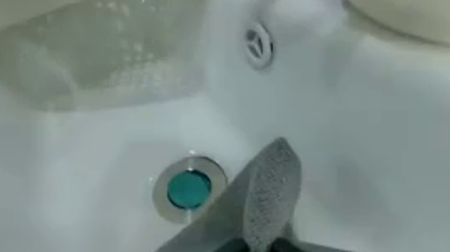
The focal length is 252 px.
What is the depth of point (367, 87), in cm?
12.6
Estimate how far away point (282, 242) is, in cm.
9.9
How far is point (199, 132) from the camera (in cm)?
22.8
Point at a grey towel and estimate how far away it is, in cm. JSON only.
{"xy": [270, 182], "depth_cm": 12.3}
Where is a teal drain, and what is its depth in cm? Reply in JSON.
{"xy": [189, 189], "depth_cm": 19.2}
